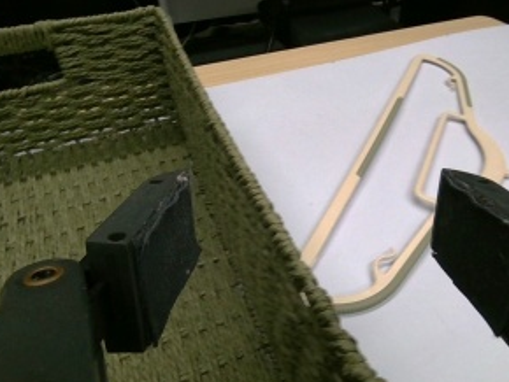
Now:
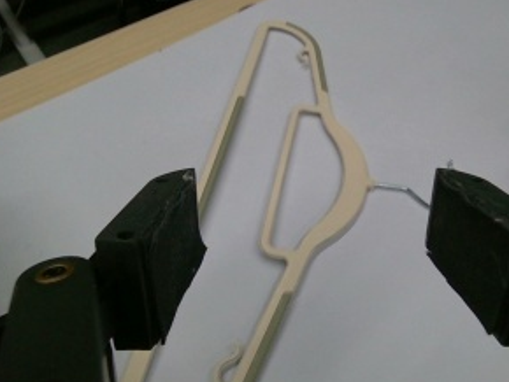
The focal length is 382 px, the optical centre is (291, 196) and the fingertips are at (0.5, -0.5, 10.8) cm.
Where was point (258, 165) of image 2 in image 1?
[412, 145]
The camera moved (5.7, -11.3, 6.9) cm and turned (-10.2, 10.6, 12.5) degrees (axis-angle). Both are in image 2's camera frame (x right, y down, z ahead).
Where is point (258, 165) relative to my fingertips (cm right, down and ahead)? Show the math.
Match in image 1: (412, 145)
Lens distortion: small
Corrected for the turn = (412, 145) rotated by (10.2, -10.6, -12.5) degrees = (321, 59)
Parallax in y = 59 - 165 = -106 px
Pixels from centre = 59 - 196 = -137 px
Depth = (focal length * move down - pixels from centre * move ahead) / parallax = (382 * (-11.3) - (-137) * 6.9) / (-106) = (-4316.6 - (-945.3)) / (-106) = -3371.3 / (-106) = 31.8 cm
Right of the camera = (x - centre x) * depth / focal length = (258 - 291) * 31.8 / 382 = -2.7 cm
Down from the camera = (y - centre y) * depth / focal length = (165 - 196) * 31.8 / 382 = -2.6 cm
Offset = (right, down, depth) - fingertips = (-2.7, -2.6, 31.8) - (0.5, -0.5, 10.8) = (-3.2, -2.1, 21.0) cm
Would closing now pinch that exact spot? no
